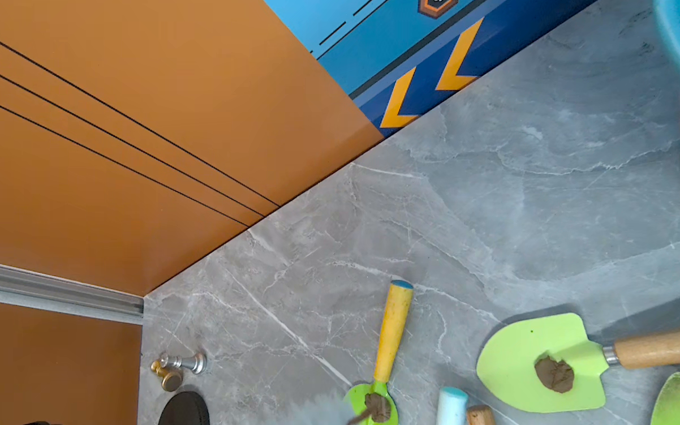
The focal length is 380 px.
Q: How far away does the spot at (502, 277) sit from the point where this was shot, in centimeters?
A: 38.0
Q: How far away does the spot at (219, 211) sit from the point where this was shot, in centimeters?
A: 60.8
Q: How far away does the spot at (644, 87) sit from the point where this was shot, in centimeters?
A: 37.0
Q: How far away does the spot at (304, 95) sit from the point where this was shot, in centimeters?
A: 46.9
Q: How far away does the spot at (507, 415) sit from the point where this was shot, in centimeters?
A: 33.5
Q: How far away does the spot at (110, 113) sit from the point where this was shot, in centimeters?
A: 43.0
